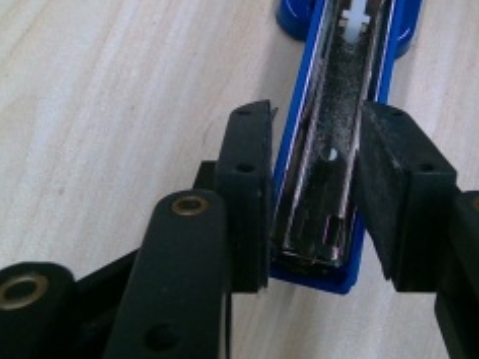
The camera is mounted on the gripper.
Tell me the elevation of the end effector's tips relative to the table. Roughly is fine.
About 35 mm.
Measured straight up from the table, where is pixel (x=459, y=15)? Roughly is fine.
About 0 mm.
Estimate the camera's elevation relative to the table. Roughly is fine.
About 140 mm.
